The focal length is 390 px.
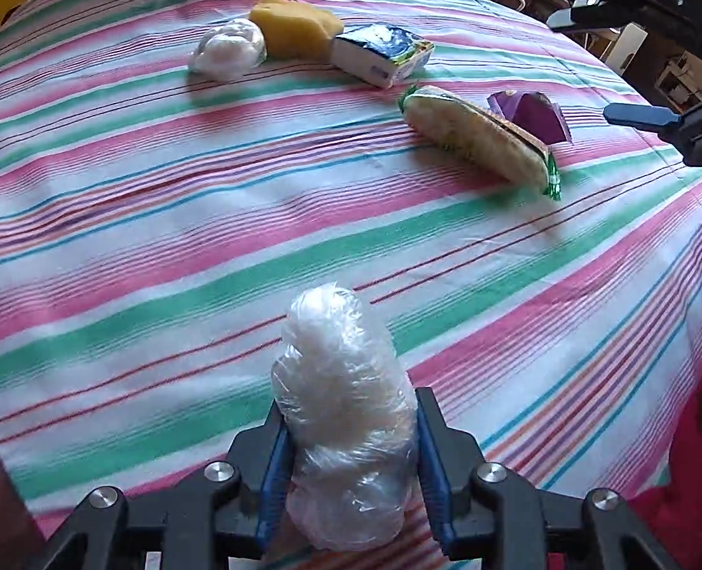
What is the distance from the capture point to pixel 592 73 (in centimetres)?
43.6

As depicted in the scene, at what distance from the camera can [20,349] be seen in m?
0.110

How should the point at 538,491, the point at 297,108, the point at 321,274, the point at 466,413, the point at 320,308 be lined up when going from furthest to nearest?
1. the point at 297,108
2. the point at 321,274
3. the point at 466,413
4. the point at 320,308
5. the point at 538,491

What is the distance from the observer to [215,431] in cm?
11.7

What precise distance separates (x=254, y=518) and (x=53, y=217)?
0.166m

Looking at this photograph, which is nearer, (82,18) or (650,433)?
(650,433)

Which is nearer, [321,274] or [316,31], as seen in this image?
[321,274]

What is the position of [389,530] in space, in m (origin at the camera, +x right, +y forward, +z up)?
(0.010, 0.091, -0.067)

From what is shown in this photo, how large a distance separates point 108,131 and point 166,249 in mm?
103

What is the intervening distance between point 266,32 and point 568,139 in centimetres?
23.5

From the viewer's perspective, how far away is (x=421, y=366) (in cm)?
14.5

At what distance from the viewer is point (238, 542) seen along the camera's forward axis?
61mm

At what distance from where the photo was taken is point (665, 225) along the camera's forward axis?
251mm

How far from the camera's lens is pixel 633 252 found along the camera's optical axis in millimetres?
216

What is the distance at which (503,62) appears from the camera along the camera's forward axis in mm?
344

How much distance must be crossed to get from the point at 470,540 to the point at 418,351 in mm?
91

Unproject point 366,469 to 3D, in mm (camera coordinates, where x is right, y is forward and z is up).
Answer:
(4, 91, -47)

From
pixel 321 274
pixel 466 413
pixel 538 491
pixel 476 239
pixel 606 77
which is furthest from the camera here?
pixel 606 77

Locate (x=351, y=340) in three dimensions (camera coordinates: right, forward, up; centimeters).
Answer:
(0.0, 10.0, -1.4)

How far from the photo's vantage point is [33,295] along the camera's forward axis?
0.404 feet

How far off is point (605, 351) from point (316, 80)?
24.5 centimetres

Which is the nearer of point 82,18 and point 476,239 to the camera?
point 476,239

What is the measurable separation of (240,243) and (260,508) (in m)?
0.114
